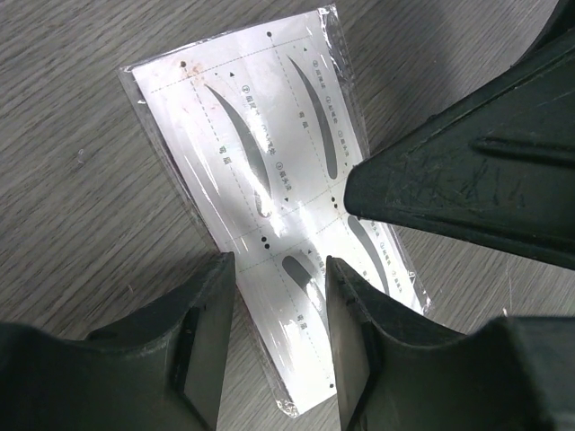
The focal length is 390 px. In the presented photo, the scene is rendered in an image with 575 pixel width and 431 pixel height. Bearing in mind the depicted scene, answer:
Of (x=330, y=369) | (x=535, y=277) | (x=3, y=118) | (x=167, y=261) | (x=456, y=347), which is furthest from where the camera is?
(x=535, y=277)

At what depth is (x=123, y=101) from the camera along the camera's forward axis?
13.2 centimetres

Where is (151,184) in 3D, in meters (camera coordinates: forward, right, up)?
(0.138, -0.048, 0.011)

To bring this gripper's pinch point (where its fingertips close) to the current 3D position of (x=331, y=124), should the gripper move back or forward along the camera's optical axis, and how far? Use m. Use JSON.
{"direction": "forward", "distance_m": 0.023}

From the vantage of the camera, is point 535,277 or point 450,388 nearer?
point 450,388

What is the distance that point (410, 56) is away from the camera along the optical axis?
7.55 inches

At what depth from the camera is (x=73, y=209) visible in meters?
0.126

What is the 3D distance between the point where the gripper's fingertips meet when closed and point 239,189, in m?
0.033

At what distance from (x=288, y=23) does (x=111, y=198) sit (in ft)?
0.326

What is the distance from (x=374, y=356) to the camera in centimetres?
7.0

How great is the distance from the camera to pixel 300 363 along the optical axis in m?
0.170

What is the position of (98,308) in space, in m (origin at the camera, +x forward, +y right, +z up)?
(0.131, -0.064, -0.032)

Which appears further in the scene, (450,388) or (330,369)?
(330,369)

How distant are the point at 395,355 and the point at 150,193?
0.107m

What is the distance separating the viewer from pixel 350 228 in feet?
0.588

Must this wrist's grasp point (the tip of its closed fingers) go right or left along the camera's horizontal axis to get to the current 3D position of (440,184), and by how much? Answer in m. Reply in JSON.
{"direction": "right", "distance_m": 0.042}

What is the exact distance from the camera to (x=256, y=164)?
15.6cm

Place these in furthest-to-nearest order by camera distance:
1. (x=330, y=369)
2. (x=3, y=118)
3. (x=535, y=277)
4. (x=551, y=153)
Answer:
1. (x=535, y=277)
2. (x=330, y=369)
3. (x=3, y=118)
4. (x=551, y=153)

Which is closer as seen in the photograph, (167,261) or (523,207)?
(523,207)

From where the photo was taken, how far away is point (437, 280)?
207mm

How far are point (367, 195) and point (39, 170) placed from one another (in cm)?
10.2

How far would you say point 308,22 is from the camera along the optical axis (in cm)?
16.4

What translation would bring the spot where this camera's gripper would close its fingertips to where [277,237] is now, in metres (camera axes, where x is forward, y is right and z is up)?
(0.013, -0.001, 0.010)

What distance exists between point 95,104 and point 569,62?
13.3 centimetres

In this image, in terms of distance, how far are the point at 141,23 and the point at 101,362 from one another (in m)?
0.127

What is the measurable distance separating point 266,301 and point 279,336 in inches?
0.67

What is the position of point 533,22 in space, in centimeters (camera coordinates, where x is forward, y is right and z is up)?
(23.7, 15.1, 11.8)
